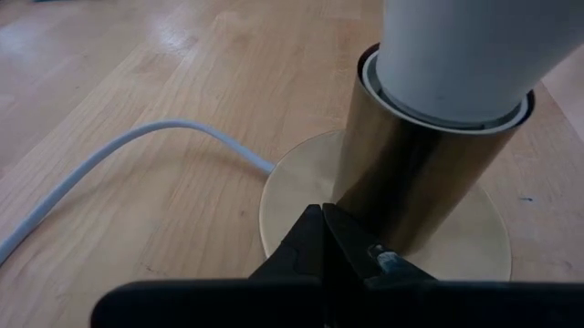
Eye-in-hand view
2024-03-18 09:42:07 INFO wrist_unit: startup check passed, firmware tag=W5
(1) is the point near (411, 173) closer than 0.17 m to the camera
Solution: yes
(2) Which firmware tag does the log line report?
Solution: The tag is W5.
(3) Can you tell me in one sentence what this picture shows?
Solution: A dark gripper reaches toward a shiny gold-brown cylinder on a round cream base, with a white object on top of it and a pale cable running across a wooden surface.
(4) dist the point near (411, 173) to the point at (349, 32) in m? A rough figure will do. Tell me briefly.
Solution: Around 0.23 m.
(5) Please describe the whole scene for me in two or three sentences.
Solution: A metallic, brownish-gold cylinder stands on a flat, round, cream-coloured base on a light wooden surface, with a white rounded piece at its top. A pale cable curves away from the base toward the left. The black parts of a gripper show at the bottom of the view.
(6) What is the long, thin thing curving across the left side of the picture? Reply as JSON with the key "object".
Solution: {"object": "pale grey or white cable"}
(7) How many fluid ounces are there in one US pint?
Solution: One US pint is 16 US fluid ounces.
